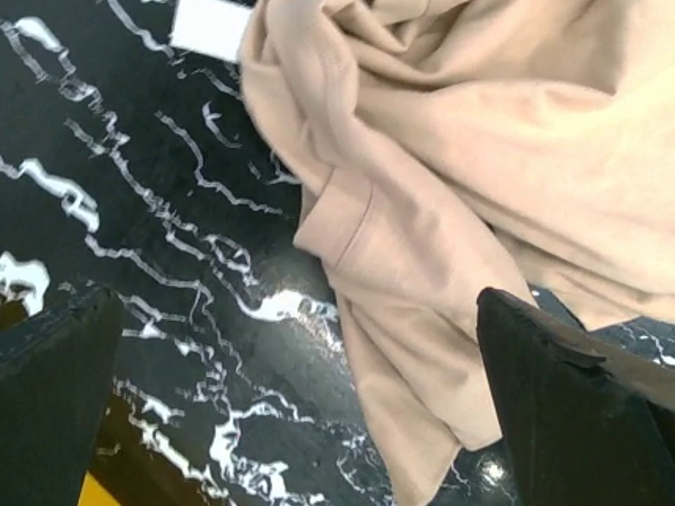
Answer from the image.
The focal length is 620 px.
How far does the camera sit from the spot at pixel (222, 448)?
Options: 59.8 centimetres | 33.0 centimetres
33.0 centimetres

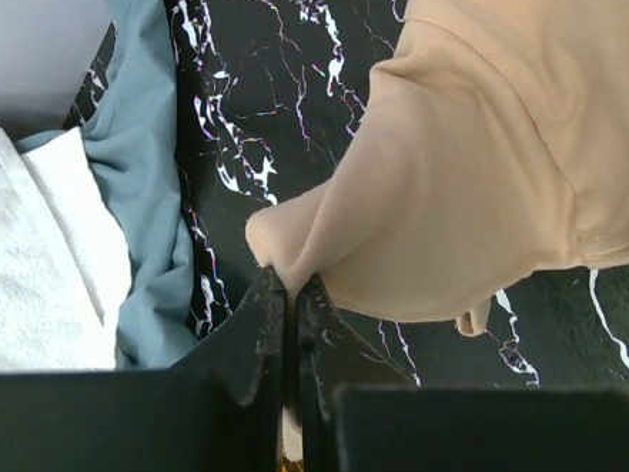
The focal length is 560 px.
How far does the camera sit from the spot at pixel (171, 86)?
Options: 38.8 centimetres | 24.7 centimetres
38.8 centimetres

